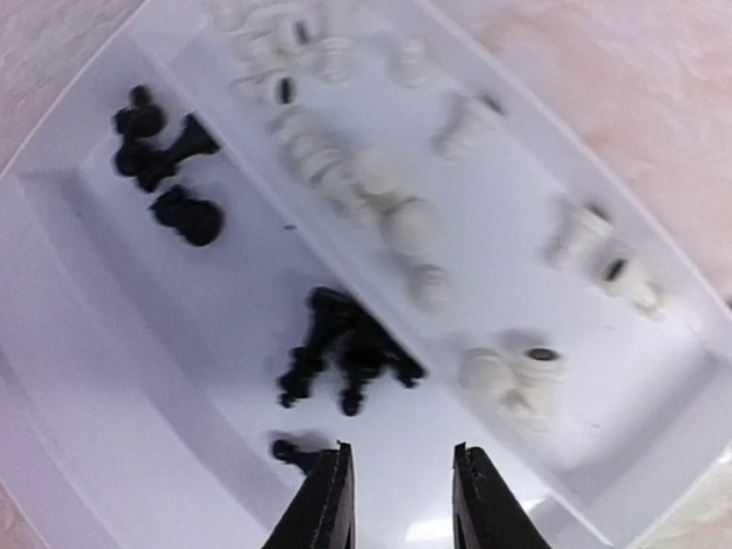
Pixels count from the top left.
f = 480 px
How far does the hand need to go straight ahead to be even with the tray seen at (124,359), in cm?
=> 5.1 centimetres.
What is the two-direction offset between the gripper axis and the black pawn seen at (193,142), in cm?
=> Left by 7.9 centimetres, then up by 4.2 centimetres.
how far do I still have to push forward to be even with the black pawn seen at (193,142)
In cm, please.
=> 10.8 centimetres.
